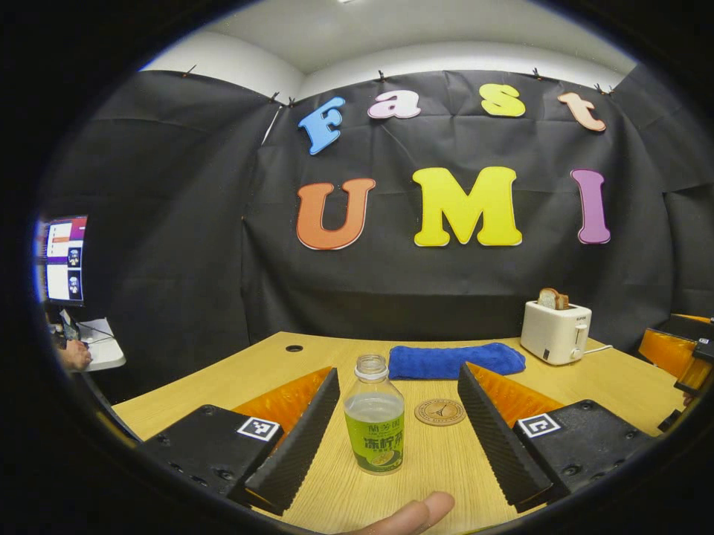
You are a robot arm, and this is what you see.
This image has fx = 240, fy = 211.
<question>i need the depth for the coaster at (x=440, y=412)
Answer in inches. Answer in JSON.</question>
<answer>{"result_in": 11.6}</answer>
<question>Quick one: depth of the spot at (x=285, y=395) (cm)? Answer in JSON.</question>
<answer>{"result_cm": 10.9}</answer>
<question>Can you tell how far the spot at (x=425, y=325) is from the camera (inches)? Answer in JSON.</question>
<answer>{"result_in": 26.0}</answer>
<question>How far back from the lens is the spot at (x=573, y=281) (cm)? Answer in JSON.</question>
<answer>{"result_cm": 50.2}</answer>
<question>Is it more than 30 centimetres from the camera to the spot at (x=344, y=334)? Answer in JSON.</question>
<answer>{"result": true}</answer>
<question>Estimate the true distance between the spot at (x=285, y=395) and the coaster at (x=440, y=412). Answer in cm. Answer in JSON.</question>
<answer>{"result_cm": 30.7}</answer>
